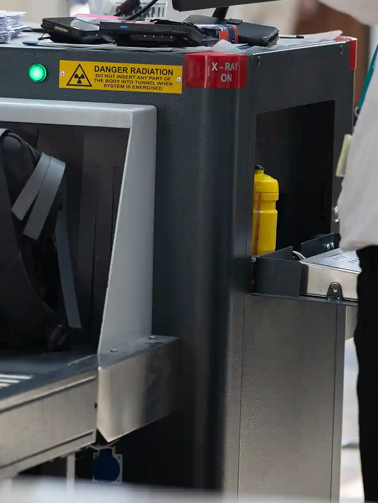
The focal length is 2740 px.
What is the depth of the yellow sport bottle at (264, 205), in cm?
448.0
